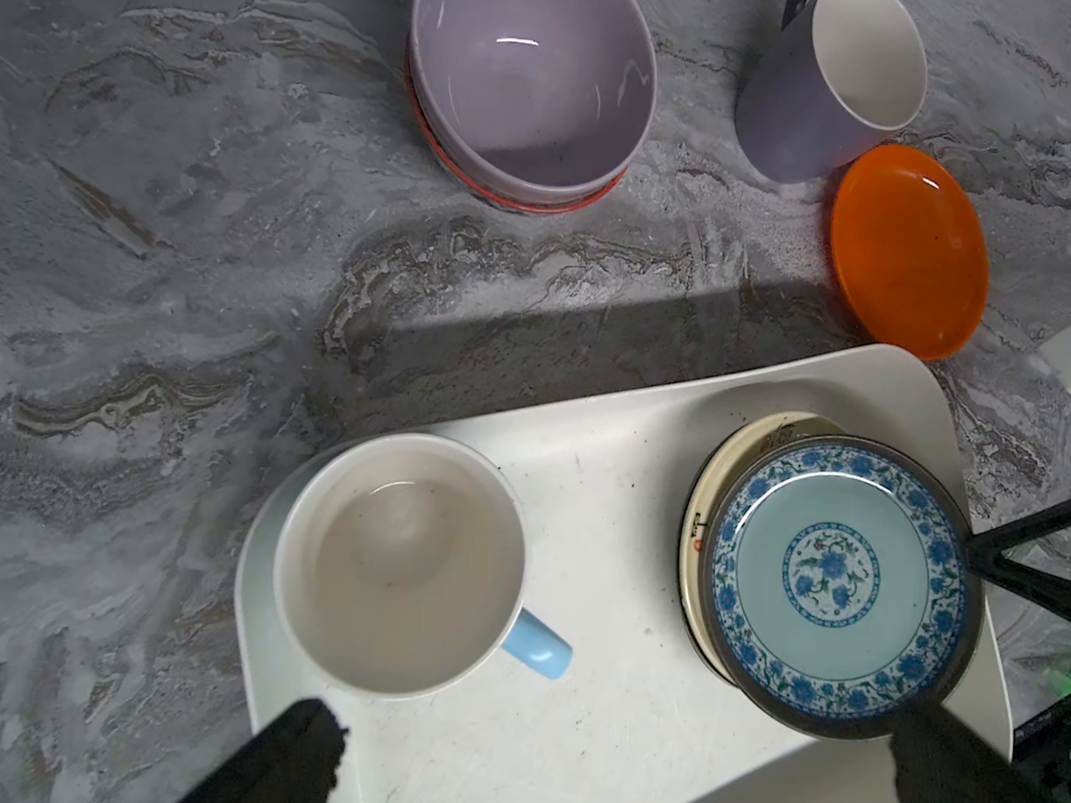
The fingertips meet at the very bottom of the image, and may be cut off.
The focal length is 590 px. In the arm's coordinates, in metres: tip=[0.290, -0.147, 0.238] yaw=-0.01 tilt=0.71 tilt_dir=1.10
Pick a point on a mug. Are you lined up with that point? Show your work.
Mug: pixel (400, 560)
Going straight down, the gripper lands at: (471, 591)
Gap right in the picture: about -0.026 m
Gap up in the picture: about 0.007 m
Picture right, in the arm's axes = (cos(yaw), sin(yaw)) = (cos(-0.01), sin(-0.01)) = (1.000, -0.010)
Picture up, in the arm's axes = (-sin(yaw), cos(yaw)) = (0.010, 1.000)
Move = gap right * picture right + gap up * picture up = -0.026 * (1.000, -0.010) + 0.007 * (0.010, 1.000) = (-0.026, 0.007) m
New position = tip + move = (0.290, -0.147) + (-0.026, 0.007) = (0.264, -0.140) m
Distance to move = sqrt((-0.026)^2 + 0.007^2) = 0.027 m
Lined up (within 0.02 m)? 0.027 >= 0.02, so no
